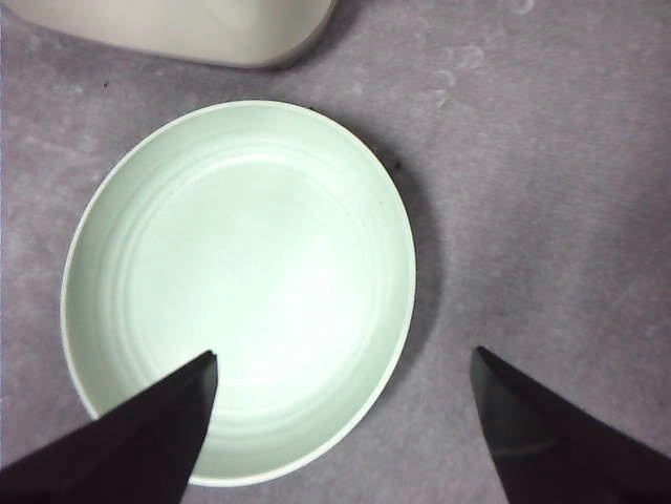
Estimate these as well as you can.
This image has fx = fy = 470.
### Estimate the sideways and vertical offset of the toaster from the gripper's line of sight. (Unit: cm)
Roughly 7.6 cm to the left and 9.2 cm up.

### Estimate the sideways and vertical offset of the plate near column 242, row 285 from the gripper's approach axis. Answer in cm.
In the gripper's own frame, pointing the fingers straight at the plate near column 242, row 285 calls for a shift of 5.9 cm to the left and 4.4 cm down.

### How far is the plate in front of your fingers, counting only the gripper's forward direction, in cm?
Estimated 14.1 cm.

